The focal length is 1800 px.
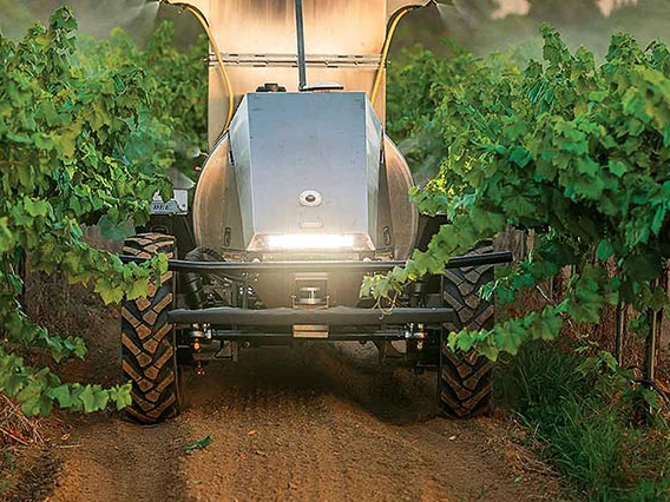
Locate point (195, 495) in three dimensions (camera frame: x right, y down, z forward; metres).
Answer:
(-0.71, 1.24, 9.16)

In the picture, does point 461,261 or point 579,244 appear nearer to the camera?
point 579,244

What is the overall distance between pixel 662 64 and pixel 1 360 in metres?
4.23

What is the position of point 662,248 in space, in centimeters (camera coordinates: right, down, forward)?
(156, -1, 860)

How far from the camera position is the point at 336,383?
12.9 m

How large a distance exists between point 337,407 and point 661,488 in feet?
12.5

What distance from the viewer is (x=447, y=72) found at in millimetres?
22178

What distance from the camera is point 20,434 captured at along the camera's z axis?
10.6 meters

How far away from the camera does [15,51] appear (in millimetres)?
10762

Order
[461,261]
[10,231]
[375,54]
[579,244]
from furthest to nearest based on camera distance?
[375,54], [461,261], [579,244], [10,231]

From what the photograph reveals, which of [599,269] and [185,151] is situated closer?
[599,269]

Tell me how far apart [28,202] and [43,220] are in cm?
32

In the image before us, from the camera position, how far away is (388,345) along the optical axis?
1186cm

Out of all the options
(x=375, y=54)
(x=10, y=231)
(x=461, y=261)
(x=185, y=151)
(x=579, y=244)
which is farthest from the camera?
(x=185, y=151)

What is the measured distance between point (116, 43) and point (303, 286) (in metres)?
13.6

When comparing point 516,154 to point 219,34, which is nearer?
point 516,154

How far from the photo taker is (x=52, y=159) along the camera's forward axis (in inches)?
341

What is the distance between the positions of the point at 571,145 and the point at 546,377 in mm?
3633

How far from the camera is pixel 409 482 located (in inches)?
377

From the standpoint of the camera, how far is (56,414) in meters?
11.7

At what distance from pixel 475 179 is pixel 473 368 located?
239cm

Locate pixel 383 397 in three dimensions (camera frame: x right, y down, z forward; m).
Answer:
(0.34, 1.03, 12.69)

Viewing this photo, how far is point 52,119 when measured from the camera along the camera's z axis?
909cm
